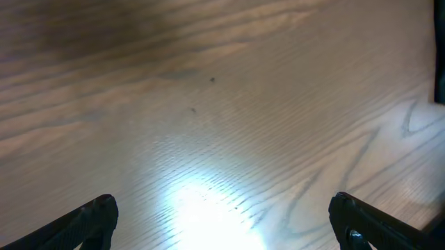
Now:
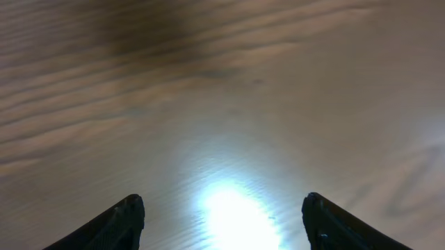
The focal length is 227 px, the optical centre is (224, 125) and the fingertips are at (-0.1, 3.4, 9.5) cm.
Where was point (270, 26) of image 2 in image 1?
[220, 28]
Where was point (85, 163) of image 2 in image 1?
[40, 172]
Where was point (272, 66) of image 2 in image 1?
[224, 65]
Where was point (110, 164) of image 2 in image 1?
[67, 172]
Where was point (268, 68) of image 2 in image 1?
[221, 67]
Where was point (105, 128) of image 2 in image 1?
[59, 135]
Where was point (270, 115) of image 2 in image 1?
[225, 111]
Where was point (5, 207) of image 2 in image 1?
out of view
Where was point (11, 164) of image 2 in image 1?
out of view
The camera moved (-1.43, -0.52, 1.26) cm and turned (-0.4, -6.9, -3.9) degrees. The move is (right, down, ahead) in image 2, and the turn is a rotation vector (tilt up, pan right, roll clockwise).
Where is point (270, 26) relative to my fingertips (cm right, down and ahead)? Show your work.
In image 1: (220, 28)
Lens distortion: small
With the camera's turn undone = (220, 28) rotated by (0.4, 6.9, 3.9) degrees = (254, 26)
Disparity in x = 254 - 270 = -16 px
Pixels from centre = 254 - 224 = 30 px
Depth = (focal length * move right - pixels from centre * move ahead) / disparity = (227 * (-1.43) - 30 * 1.26) / (-16) = (-324.61 - 37.8) / (-16) = -362.41 / (-16) = 22.7 cm
Right of the camera = (x - centre x) * depth / focal length = (270 - 224) * 22.7 / 227 = 4.6 cm
Down from the camera = (y - centre y) * depth / focal length = (26 - 125) * 22.7 / 227 = -9.9 cm
From the fingertips = (right, down, depth) - fingertips = (4.6, -9.9, 22.7) - (-0.1, 3.4, 9.5) = (4.7, -13.3, 13.2) cm
Between the fingers? no
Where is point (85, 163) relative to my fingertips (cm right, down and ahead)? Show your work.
In image 1: (40, 172)
Lens distortion: small
With the camera's turn undone = (40, 172) rotated by (0.4, 6.9, 3.9) degrees = (79, 156)
Disparity in y = 156 - 163 = -7 px, too small to triangulate
Depth by eye ≈ 20.6 cm
Right of the camera ≈ -12.8 cm
Down from the camera ≈ 3.5 cm
From the fingertips = (right, down, depth) - fingertips = (-12.8, 3.5, 20.6) - (-0.1, 3.4, 9.5) = (-12.7, 0.1, 11.1) cm
Between the fingers? no
